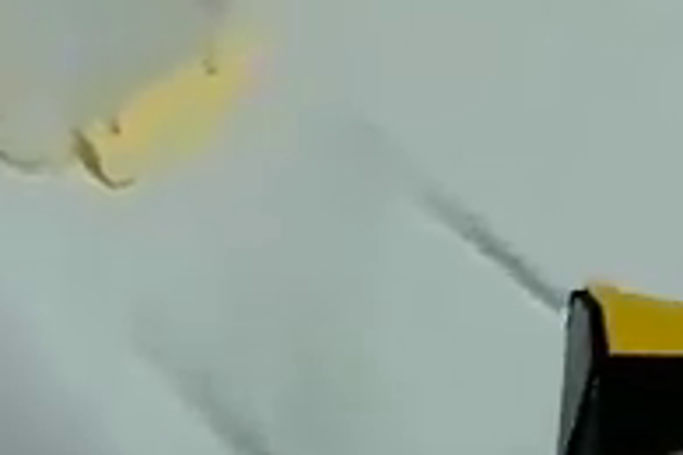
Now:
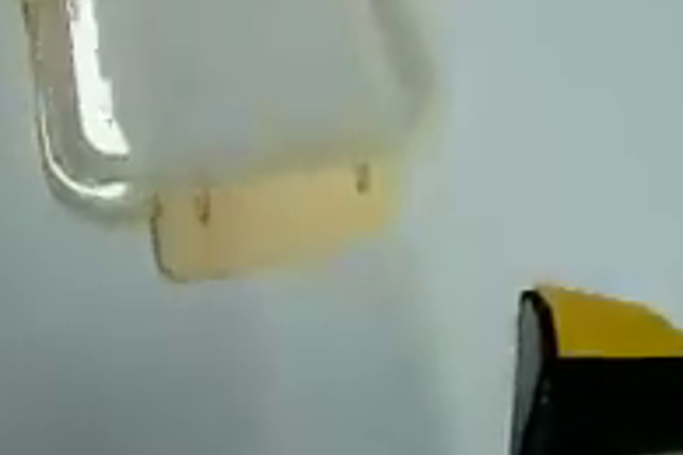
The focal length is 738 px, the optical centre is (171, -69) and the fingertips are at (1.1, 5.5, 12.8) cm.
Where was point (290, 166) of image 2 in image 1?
[154, 77]
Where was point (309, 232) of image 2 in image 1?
[190, 113]
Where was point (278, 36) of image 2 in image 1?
[106, 4]
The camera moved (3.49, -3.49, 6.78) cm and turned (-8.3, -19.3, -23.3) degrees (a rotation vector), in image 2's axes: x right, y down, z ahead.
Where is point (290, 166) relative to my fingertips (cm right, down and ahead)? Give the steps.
Match in image 1: (154, 77)
Lens distortion: small
With the camera's turn undone = (154, 77) rotated by (8.3, 19.3, 23.3) degrees = (364, 6)
Shift in y = 6 - 166 = -160 px
Pixels from centre = 6 - (-69) = 75 px
Depth = (focal length · move down - pixels from centre · move ahead) / shift = (738 · (-3.49) - 75 · 6.78) / (-160) = (-2575.62 - 508.5) / (-160) = -3084.12 / (-160) = 19.3 cm
Right of the camera ≈ 3.3 cm
Down from the camera ≈ 6.4 cm
From the fingertips = (right, down, depth) - fingertips = (3.3, 6.4, 19.3) - (1.1, 5.5, 12.8) = (2.2, 0.9, 6.5) cm
Between the fingers? no
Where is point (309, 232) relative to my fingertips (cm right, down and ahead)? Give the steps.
Match in image 1: (190, 113)
Lens distortion: too large to triangulate
Depth by eye ≈ 17.7 cm
Right of the camera ≈ 3.6 cm
Down from the camera ≈ 7.8 cm
From the fingertips = (right, down, depth) - fingertips = (3.6, 7.8, 17.7) - (1.1, 5.5, 12.8) = (2.5, 2.3, 4.9) cm
Between the fingers? no
